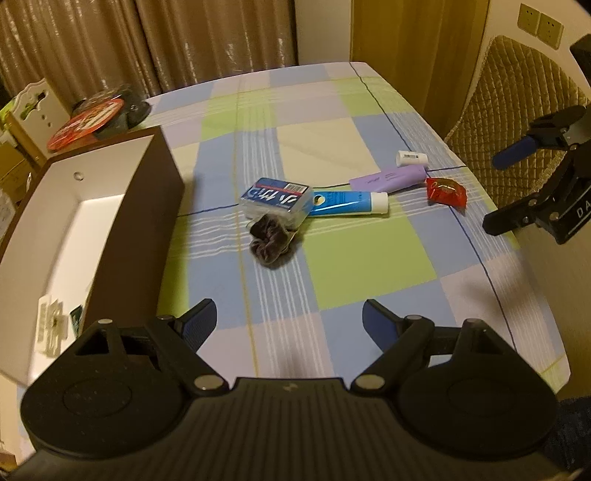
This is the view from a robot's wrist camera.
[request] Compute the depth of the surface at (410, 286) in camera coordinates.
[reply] 29.2 cm.
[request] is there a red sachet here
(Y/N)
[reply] Y.
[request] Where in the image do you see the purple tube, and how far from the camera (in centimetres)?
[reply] (388, 178), 36.4 cm
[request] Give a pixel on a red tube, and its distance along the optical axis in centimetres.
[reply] Not in view.
